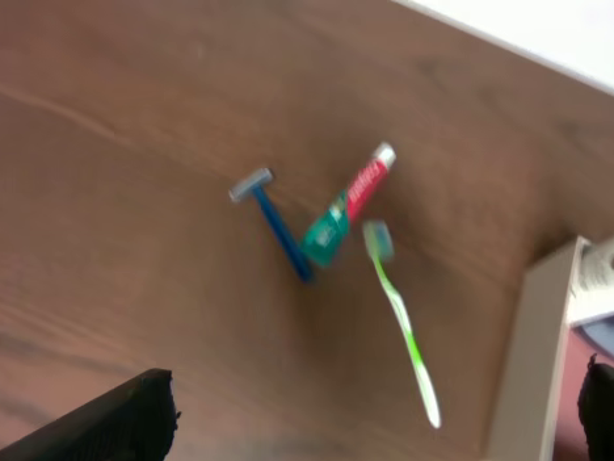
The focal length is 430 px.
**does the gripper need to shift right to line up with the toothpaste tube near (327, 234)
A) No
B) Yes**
A) No

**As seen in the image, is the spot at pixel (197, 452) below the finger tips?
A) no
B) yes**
B) yes

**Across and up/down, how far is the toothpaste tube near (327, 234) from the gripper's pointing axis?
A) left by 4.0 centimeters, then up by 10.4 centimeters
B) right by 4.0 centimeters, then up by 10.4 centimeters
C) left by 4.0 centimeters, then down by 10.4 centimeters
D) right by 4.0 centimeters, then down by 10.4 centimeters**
C) left by 4.0 centimeters, then down by 10.4 centimeters

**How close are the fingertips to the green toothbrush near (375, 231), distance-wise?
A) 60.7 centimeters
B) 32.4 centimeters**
B) 32.4 centimeters

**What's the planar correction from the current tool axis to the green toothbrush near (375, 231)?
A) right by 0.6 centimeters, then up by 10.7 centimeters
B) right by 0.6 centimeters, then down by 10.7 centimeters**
B) right by 0.6 centimeters, then down by 10.7 centimeters

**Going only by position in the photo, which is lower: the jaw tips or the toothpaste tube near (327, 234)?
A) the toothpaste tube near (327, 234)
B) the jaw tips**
B) the jaw tips

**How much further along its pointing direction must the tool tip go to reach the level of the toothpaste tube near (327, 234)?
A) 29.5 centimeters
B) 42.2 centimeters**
A) 29.5 centimeters

